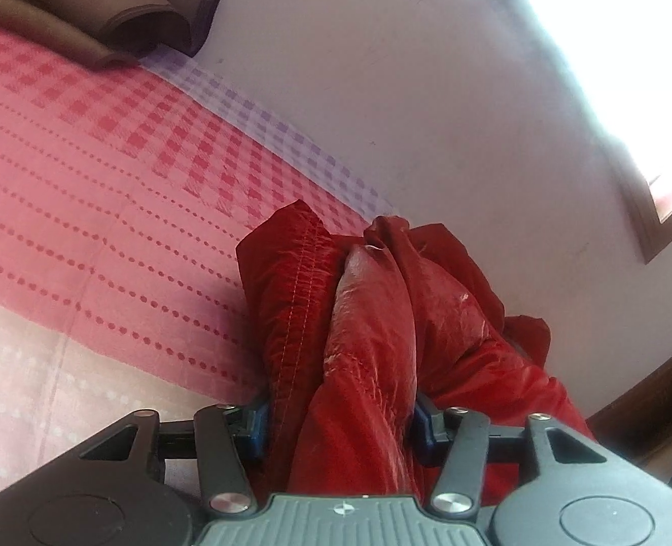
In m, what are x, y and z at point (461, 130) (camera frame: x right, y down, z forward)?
(0.176, -0.207, 0.494)

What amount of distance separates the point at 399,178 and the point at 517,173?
19.3cm

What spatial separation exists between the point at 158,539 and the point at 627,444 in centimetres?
142.6

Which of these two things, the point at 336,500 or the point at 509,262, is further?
the point at 509,262

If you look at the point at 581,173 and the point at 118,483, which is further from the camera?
the point at 581,173

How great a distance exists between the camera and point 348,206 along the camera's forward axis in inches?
18.27

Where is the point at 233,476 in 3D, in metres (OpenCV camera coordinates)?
(-0.022, 0.041, 0.068)

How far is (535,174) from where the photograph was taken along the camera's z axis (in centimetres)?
53.6

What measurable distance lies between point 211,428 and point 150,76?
1.164ft

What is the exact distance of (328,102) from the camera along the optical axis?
0.47 m

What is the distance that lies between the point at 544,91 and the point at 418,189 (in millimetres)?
257

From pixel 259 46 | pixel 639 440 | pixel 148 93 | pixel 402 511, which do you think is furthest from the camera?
pixel 639 440

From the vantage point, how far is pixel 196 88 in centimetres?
36.0

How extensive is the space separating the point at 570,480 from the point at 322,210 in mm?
363

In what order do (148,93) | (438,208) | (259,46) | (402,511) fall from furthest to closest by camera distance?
1. (438,208)
2. (259,46)
3. (148,93)
4. (402,511)

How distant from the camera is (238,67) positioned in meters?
0.42

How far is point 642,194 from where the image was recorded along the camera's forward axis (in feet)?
1.77

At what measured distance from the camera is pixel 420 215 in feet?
1.88

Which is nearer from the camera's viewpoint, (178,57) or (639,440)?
(178,57)

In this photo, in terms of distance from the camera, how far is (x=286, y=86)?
44.7 centimetres

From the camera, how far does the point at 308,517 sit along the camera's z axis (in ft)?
0.19

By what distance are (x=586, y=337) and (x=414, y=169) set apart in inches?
23.07

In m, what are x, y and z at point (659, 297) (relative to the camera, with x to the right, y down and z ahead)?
(0.777, 0.035, 0.663)
